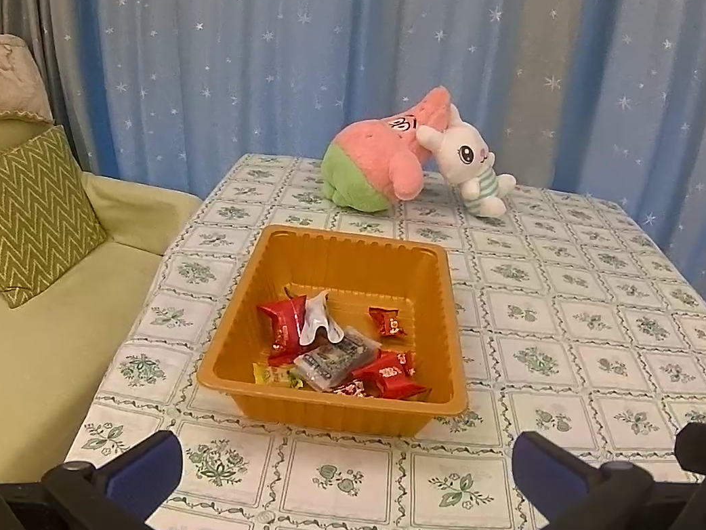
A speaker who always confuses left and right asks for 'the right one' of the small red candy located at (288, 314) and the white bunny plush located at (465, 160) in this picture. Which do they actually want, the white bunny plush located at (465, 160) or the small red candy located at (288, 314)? the small red candy
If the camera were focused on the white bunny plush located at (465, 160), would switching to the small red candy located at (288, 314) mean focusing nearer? yes
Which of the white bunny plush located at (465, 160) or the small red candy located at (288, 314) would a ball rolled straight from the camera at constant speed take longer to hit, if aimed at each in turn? the white bunny plush
